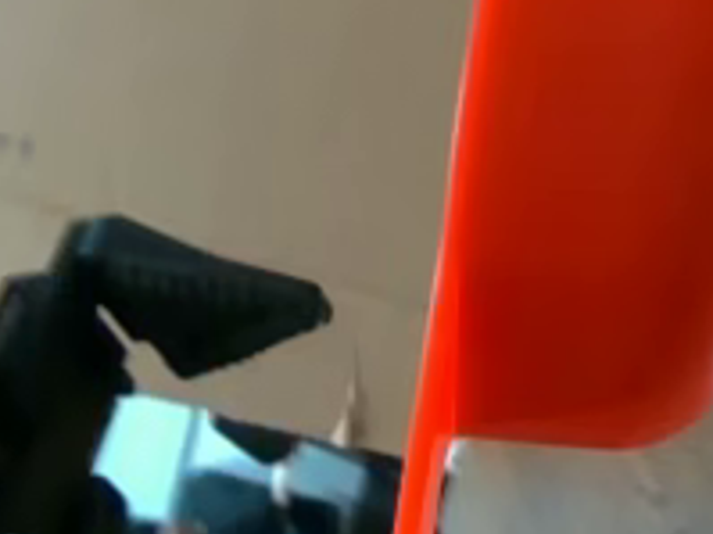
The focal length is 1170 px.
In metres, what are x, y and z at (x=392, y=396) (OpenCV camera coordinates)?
(0.036, 0.124, 1.109)

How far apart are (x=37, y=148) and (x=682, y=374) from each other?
92.9 centimetres

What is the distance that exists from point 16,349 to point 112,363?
40 mm

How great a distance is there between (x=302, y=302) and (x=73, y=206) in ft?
2.204

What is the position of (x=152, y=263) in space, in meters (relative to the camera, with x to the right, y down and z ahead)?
(-0.063, -0.001, 0.368)

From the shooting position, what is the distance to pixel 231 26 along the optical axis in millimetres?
959

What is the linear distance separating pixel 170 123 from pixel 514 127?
0.911 meters

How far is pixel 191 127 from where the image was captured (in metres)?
0.990

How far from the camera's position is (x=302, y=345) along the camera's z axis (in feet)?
3.532

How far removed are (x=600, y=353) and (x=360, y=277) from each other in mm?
947

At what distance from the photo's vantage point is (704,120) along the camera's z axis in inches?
3.90

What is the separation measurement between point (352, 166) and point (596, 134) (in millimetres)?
927

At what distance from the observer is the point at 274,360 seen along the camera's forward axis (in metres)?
1.082

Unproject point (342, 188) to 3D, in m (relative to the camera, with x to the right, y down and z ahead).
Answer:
(-0.011, -0.068, 1.028)

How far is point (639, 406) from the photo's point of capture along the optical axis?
10.1cm

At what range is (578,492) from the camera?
0.744 m

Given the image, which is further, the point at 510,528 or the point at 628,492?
the point at 510,528

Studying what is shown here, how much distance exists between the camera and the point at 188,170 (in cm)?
100.2

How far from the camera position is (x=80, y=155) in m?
0.984
